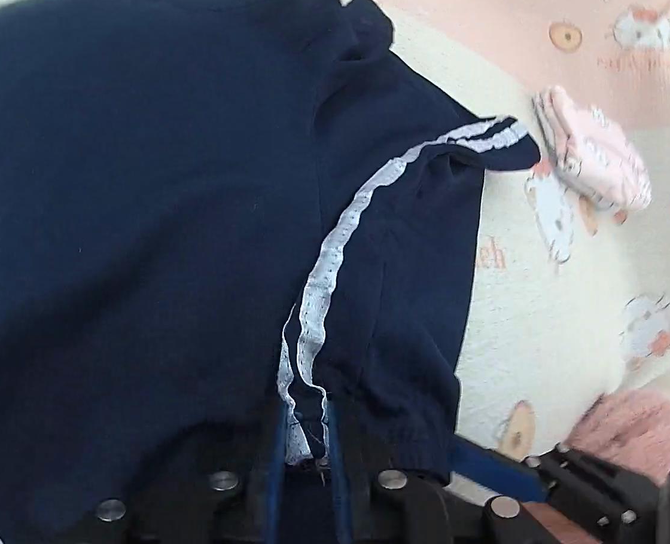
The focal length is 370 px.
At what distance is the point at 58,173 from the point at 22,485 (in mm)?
112

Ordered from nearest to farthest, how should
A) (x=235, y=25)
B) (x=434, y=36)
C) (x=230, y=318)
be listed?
(x=230, y=318) < (x=235, y=25) < (x=434, y=36)

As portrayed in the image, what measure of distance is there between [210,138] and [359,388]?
0.381 ft

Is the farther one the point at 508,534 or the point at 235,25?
the point at 235,25

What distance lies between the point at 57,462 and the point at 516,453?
0.270 meters

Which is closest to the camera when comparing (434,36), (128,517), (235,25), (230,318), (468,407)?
(128,517)

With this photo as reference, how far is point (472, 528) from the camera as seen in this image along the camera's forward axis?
6.2 centimetres

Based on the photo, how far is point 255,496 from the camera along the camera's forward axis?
67 mm

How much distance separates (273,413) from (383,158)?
0.450 ft

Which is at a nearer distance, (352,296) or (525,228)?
(352,296)

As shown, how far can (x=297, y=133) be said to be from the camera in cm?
16.0

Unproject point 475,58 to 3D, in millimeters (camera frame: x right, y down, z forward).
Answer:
(141, -215, 304)

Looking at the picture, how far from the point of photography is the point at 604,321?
366 mm

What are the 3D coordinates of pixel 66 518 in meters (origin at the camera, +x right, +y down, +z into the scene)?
(-0.090, 0.081, 0.078)

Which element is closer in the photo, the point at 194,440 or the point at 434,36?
the point at 194,440

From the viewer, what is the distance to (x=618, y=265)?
44.1cm

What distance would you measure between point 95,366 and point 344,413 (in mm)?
83

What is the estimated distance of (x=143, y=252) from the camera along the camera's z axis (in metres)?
0.114

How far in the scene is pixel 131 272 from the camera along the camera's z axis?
11.1 cm

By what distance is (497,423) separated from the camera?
0.208 metres

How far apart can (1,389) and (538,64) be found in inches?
24.38

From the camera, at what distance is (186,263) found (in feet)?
0.401

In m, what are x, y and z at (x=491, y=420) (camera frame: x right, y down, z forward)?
(0.101, 0.091, 0.205)
